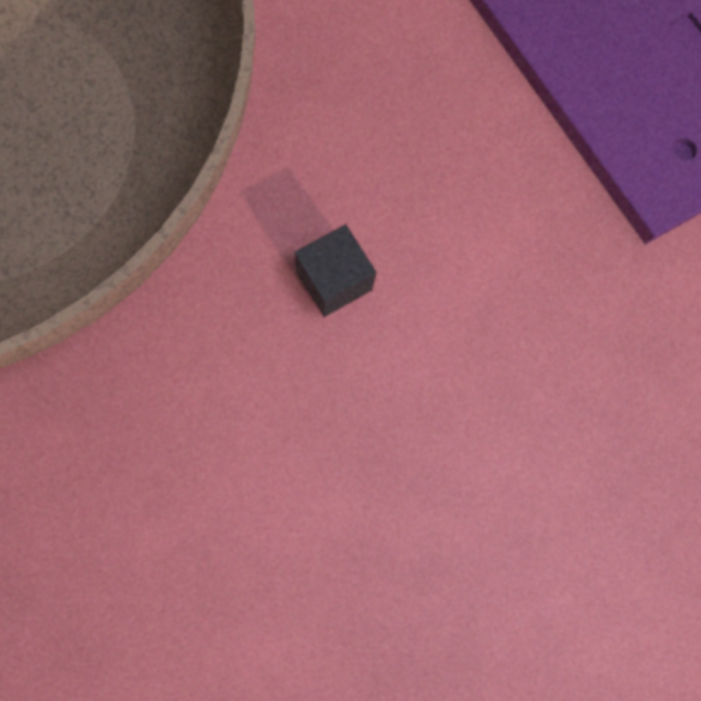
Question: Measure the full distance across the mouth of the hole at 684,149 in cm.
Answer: 1 centimeter

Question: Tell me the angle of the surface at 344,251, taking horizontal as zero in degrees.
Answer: 0 degrees

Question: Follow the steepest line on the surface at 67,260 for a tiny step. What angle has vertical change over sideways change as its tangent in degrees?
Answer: 33 degrees

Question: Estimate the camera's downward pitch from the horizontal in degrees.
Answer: 76 degrees

